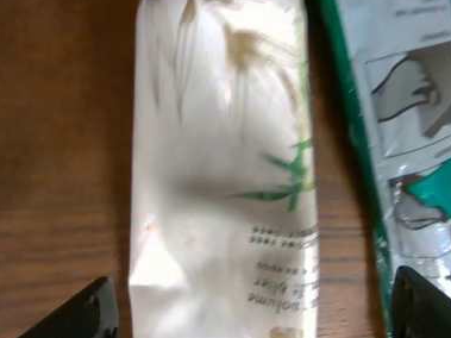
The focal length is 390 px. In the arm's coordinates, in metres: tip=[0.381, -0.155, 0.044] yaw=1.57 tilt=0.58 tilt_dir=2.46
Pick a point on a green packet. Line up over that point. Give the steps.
Green packet: pixel (436, 13)
Going straight down, the gripper lands at: (209, 268)
Error right in the picture ≈ 0.101 m
Error up in the picture ≈ 0.096 m
Picture right, in the arm's axes = (cos(yaw), sin(yaw)) = (cos(1.57), sin(1.57)) = (0.001, 1.000)
Picture up, in the arm's axes = (-sin(yaw), cos(yaw)) = (-1.000, 0.001)
Move = error right × picture right + error up × picture up = 0.101 × (0.001, 1.000) + 0.096 × (-1.000, 0.001) = (-0.096, 0.101) m
Target = tip + move = (0.381, -0.155) + (-0.096, 0.101) = (0.285, -0.054) m
Length of the move = √((-0.096)² + 0.101²) = 0.139 m
Lined up to begin with (within 0.02 m)? 0.139 ≥ 0.02, so no
